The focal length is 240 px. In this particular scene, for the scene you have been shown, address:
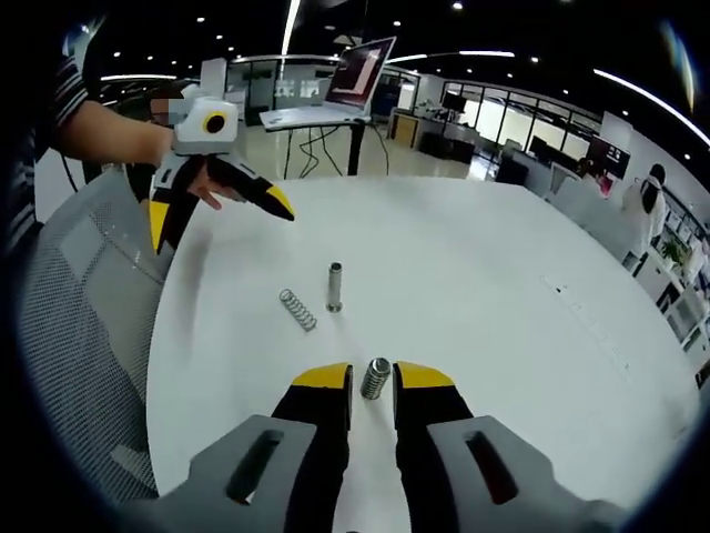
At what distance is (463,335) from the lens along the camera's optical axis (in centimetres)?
23.3

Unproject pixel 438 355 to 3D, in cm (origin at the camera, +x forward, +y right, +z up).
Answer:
(21.2, 7.3, -9.1)

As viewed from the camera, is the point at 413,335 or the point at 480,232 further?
the point at 480,232

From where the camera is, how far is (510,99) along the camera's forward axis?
360.8cm

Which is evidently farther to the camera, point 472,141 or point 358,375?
point 472,141

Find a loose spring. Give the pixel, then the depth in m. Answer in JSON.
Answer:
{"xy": [296, 311], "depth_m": 0.233}

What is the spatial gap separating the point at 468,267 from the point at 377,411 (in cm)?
25.4

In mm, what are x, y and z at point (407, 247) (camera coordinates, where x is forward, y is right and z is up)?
(356, 65, 25)

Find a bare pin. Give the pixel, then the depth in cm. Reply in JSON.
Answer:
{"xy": [334, 287], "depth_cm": 22.4}

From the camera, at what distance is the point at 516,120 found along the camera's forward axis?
3.696 metres

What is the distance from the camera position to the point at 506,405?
6.51 inches

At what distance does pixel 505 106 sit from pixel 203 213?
19.731ft

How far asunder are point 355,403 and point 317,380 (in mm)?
105

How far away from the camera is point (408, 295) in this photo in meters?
0.273

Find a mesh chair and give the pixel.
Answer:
[79,333]

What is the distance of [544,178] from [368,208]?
4405 mm

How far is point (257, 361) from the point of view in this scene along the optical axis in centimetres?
18.4

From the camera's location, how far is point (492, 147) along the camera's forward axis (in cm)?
428.3

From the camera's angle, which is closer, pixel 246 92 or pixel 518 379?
pixel 518 379

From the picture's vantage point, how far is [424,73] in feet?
14.872
